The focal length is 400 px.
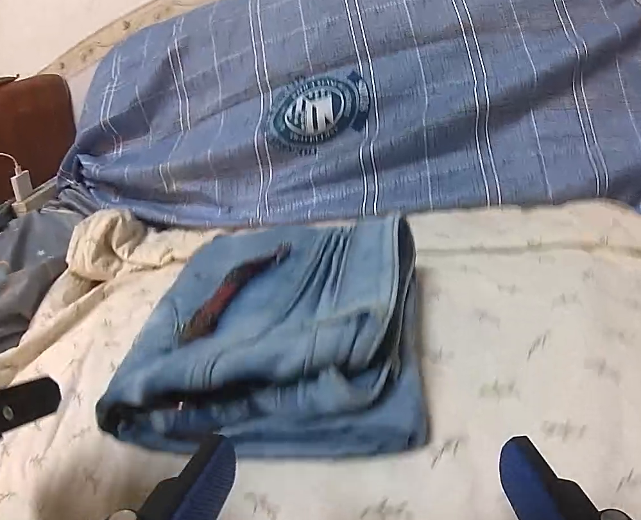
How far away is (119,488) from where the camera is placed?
0.21 m

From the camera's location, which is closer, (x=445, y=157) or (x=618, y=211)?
(x=618, y=211)

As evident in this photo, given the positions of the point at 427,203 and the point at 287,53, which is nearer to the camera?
the point at 427,203

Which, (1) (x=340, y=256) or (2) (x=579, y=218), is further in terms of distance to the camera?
(2) (x=579, y=218)

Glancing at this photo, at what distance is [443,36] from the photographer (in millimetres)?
495

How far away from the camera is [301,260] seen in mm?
301

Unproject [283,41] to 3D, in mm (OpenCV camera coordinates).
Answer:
(-67, -353, 565)

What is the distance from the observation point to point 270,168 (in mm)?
577

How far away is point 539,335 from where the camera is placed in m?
0.25

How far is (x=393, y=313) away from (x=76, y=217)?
0.65 metres

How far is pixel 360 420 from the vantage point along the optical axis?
19.1cm

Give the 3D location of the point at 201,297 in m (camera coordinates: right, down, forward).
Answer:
(-0.094, 0.027, 0.301)

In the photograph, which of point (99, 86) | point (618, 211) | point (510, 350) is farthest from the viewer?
point (99, 86)

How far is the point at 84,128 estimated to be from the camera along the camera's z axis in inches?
25.36

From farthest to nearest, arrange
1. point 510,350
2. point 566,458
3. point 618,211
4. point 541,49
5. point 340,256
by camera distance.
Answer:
point 541,49, point 618,211, point 340,256, point 510,350, point 566,458

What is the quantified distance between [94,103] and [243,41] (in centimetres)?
32.8

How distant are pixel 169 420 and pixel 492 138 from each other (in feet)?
1.61

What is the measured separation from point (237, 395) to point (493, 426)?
149 millimetres

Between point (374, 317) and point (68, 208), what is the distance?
700mm

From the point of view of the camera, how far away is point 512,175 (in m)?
0.46

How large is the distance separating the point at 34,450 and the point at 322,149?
506 mm

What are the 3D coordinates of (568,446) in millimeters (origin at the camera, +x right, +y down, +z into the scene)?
(134, 98, 166)

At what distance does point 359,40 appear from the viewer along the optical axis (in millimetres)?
533
